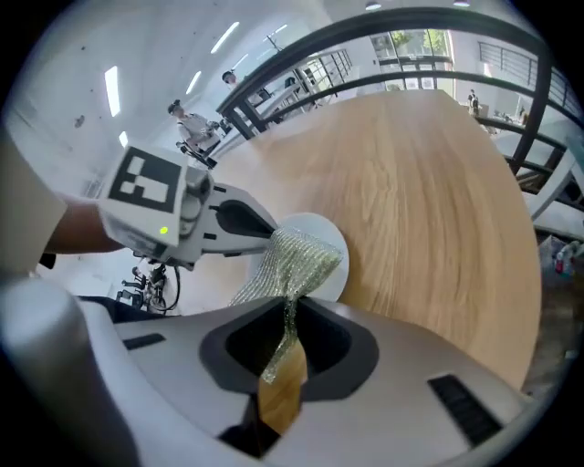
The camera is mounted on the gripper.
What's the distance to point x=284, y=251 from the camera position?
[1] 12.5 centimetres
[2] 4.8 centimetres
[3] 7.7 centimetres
[1] 12.5 centimetres
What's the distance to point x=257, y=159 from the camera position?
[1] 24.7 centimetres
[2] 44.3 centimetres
[2] 44.3 centimetres
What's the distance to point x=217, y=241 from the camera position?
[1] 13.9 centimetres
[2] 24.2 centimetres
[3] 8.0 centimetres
[1] 13.9 centimetres
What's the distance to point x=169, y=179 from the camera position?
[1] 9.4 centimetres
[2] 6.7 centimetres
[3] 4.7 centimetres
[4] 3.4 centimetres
[1] 9.4 centimetres
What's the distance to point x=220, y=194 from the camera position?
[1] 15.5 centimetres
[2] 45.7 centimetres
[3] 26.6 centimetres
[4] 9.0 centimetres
[1] 15.5 centimetres
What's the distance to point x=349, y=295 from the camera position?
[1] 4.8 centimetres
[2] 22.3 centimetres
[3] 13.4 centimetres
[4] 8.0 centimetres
[3] 13.4 centimetres
